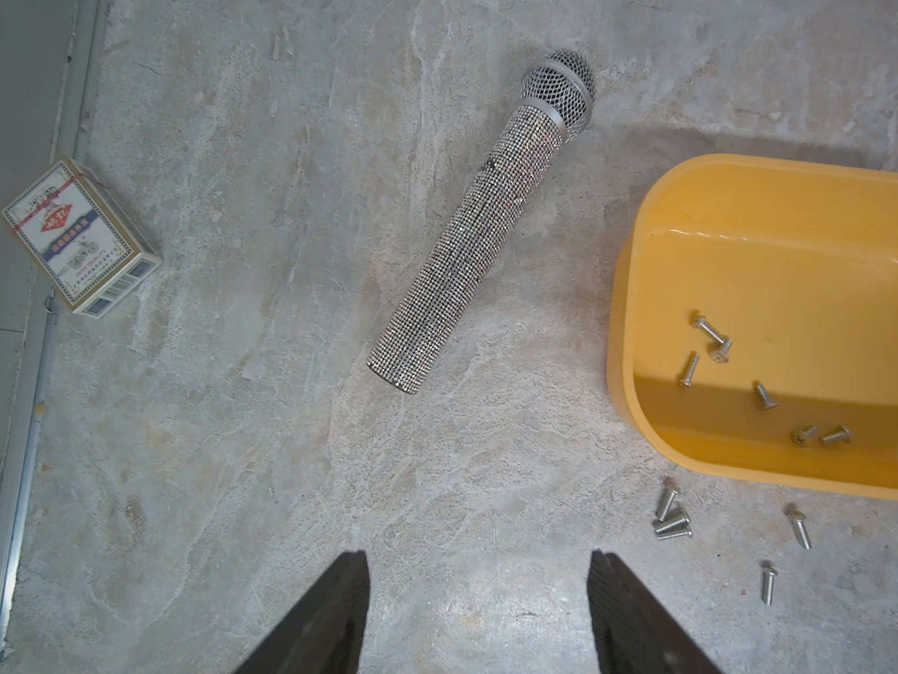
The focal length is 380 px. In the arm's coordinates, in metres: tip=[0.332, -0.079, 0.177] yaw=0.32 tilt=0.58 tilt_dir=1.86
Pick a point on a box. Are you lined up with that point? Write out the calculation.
Box: pixel (65, 217)
Going straight down, the gripper lands at: (476, 456)
Error right in the image ≈ -0.276 m
Error up in the image ≈ 0.152 m
Image right, in the arm's axes = (cos(yaw), sin(yaw)) = (cos(0.32), sin(0.32)) = (0.949, 0.315)
Image up, in the arm's axes = (-sin(yaw), cos(yaw)) = (-0.315, 0.949)
Move = error right × image right + error up × image up = -0.276 × (0.949, 0.315) + 0.152 × (-0.315, 0.949) = (-0.310, 0.057) m
New position = tip + move = (0.332, -0.079) + (-0.310, 0.057) = (0.022, -0.022) m
Distance to move = √((-0.310)² + 0.057²) = 0.315 m
Lined up (within 0.02 m)? 0.315 ≥ 0.02, so no
